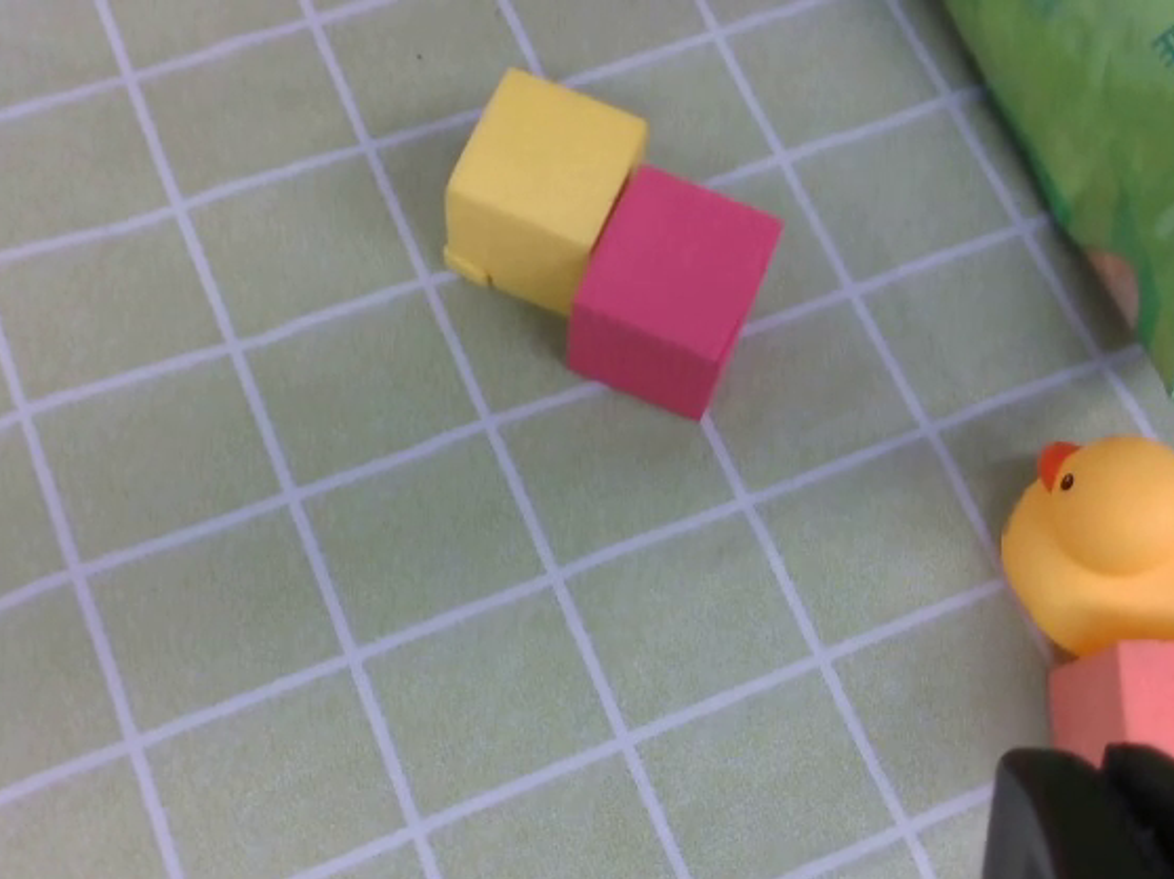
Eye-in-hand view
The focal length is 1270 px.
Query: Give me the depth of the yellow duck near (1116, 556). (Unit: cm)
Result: That's 27 centimeters.
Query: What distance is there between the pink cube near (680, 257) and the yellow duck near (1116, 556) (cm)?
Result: Looks like 11 centimeters.
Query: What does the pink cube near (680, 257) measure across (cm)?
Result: Looks like 4 centimeters.
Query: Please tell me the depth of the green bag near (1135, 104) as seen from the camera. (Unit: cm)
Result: That's 30 centimeters.
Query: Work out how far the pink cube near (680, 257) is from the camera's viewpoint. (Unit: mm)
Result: Somewhere near 283 millimeters.
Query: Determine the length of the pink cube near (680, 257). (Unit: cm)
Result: I'd say 5 centimeters.
